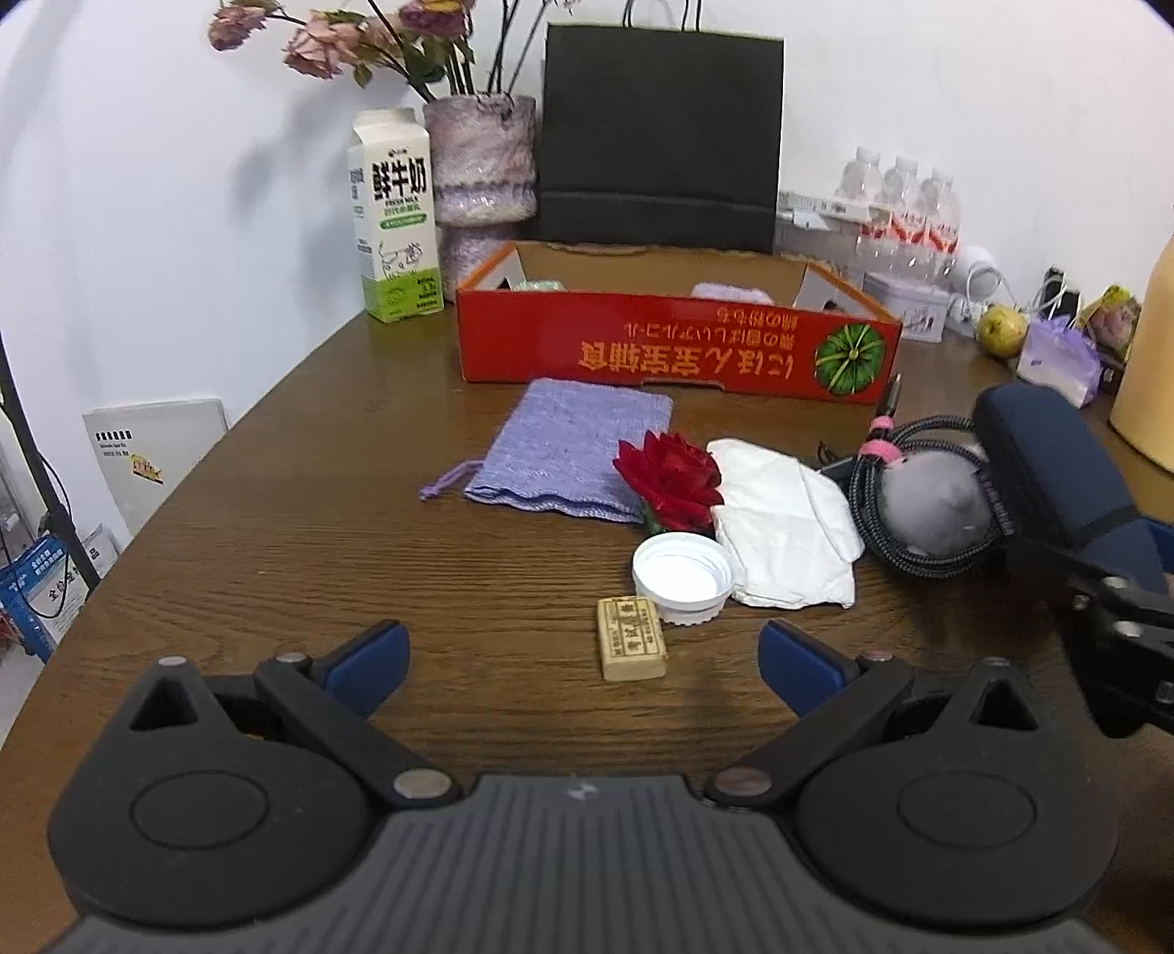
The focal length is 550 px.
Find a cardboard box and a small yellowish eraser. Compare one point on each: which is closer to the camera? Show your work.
Cardboard box: pixel (625, 323), depth ≈ 36.4 cm
Small yellowish eraser: pixel (633, 650), depth ≈ 18.4 cm
Compare the depths: 18.4 < 36.4
Closer: small yellowish eraser
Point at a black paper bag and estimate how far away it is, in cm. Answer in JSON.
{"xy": [662, 127], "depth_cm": 48.0}
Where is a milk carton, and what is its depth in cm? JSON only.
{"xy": [389, 160], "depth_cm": 45.4}
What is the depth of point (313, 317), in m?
0.707
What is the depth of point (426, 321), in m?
0.545
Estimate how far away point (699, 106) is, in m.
0.461
